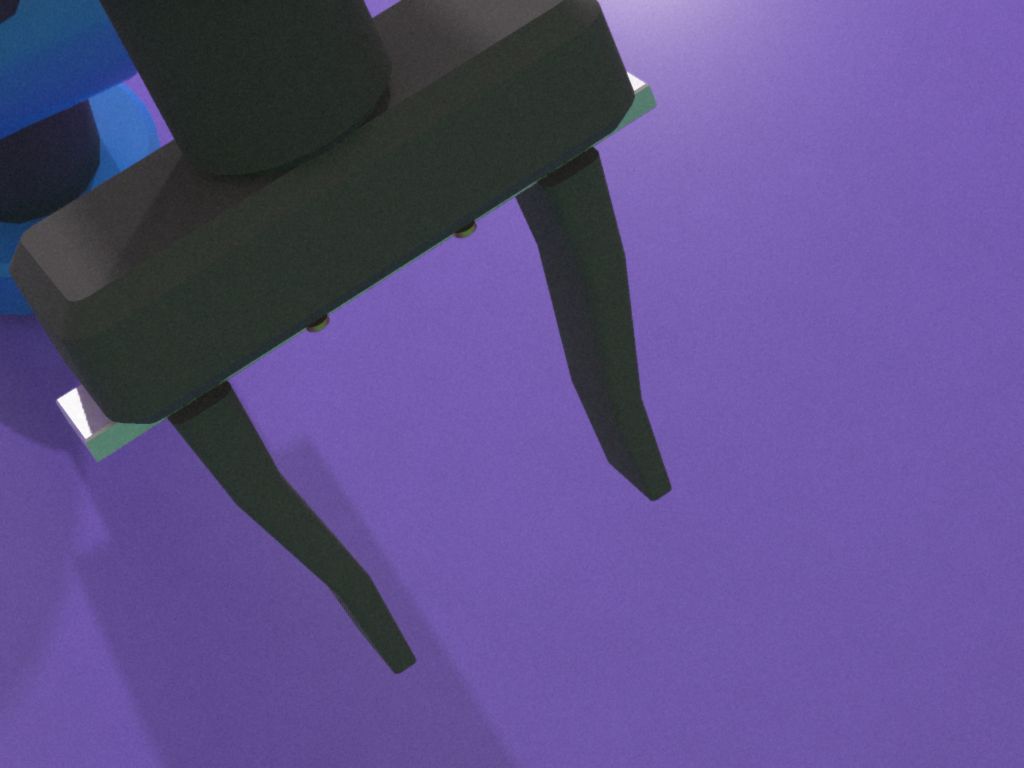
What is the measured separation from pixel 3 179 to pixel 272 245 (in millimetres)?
553

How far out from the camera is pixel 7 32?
35.82 inches

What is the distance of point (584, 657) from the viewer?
918 millimetres

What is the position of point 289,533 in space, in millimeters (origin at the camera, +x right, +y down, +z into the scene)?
(-45, 30, 489)

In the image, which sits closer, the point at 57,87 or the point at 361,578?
the point at 361,578

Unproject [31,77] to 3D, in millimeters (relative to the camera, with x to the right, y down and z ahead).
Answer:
(-182, -116, 922)

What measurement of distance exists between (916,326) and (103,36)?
0.344 m

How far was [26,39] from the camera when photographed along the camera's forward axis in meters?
0.913

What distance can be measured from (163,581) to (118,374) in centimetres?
51.0

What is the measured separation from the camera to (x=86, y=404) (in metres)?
0.471

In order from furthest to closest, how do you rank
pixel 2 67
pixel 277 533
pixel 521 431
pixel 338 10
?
pixel 521 431
pixel 2 67
pixel 277 533
pixel 338 10

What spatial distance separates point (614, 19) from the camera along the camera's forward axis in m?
1.089

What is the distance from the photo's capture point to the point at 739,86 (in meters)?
1.064

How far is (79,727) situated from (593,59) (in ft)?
1.706

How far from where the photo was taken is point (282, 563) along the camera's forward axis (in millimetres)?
947

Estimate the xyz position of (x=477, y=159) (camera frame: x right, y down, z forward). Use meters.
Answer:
(-0.007, -0.042, 0.460)

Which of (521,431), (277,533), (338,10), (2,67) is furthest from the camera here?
(521,431)

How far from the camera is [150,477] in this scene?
0.971m

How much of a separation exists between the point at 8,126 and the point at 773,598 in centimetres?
34.4

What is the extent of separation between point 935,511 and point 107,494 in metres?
0.325

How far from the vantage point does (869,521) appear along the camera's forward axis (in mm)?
944

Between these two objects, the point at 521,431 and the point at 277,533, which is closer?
the point at 277,533
